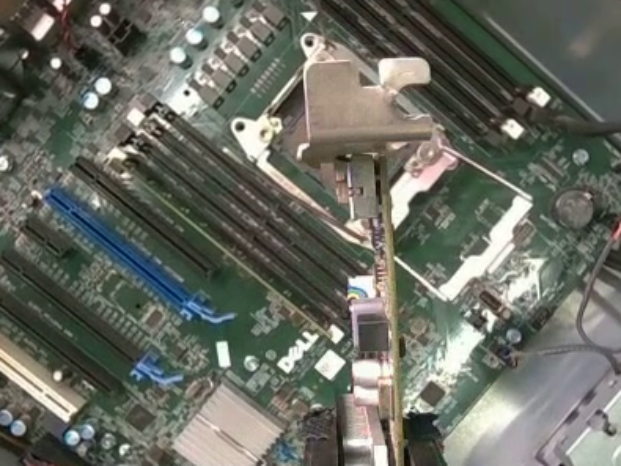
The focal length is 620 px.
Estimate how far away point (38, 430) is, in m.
0.327
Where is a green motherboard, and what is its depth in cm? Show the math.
Location: (148, 169)
Opposite edges: (42, 65), (483, 391)
Span in pixels = sqrt((483 - 42)**2 + (391 - 65)**2) = 548 px
True span ~ 28.6 cm
Depth = focal length * true span / span in pixels = 620 * 28.6 / 548 = 32.4 cm
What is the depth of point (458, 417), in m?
0.334
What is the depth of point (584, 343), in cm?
33.9
